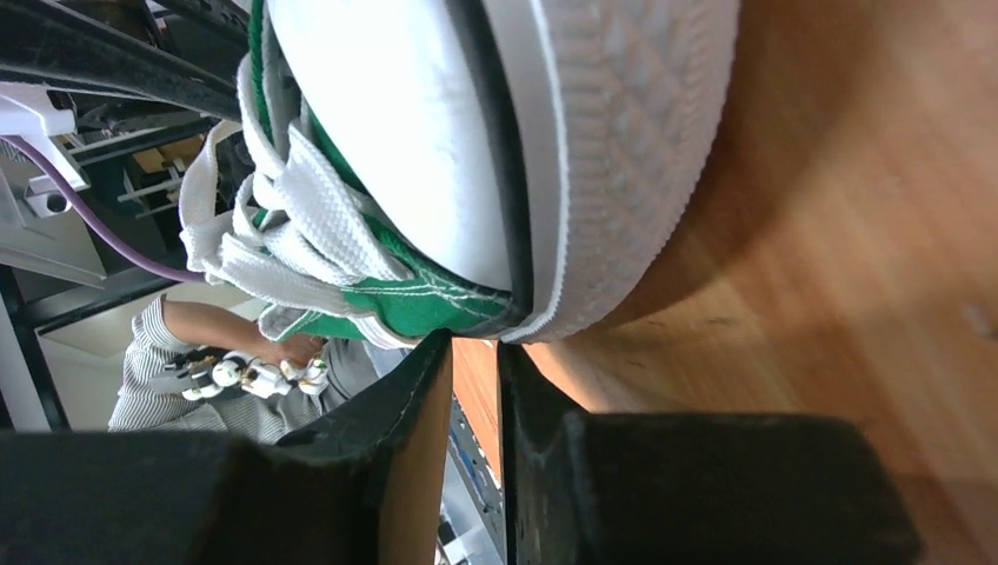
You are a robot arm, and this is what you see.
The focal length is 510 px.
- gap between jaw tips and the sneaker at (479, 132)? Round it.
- Measured at the fingertips, my distance to the sneaker at (479, 132) is 10 centimetres.
